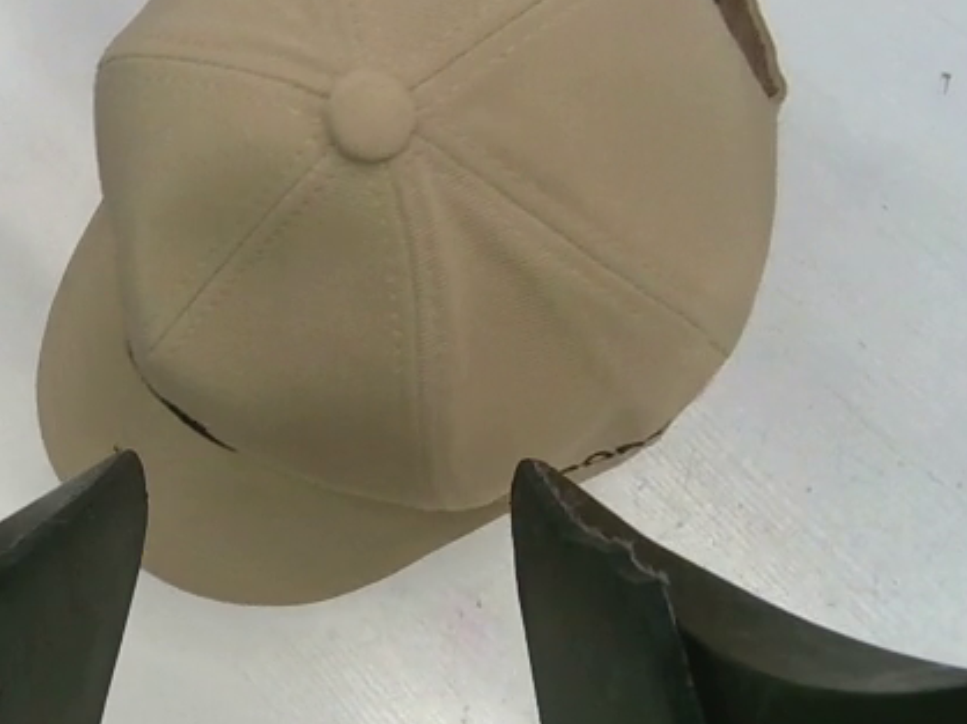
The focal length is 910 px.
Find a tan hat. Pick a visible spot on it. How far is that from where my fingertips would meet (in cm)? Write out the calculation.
Where the fingertips would meet: at (325, 480), depth ~ 14.9 cm
Tan hat: at (410, 204), depth ~ 17.7 cm
Forward = object depth - fingertip depth = 17.7 - 14.9 = 2.8 cm
Right of the fingertips ~ 1.5 cm
Down from the fingertips ~ -5.1 cm
Distance = sqrt(forward**2 + right**2 + down**2) = sqrt(2.8**2 + 1.5**2 + (-5.1)**2) = 6.0 cm
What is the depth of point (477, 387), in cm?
19.8
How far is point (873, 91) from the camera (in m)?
0.424
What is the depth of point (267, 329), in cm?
19.8
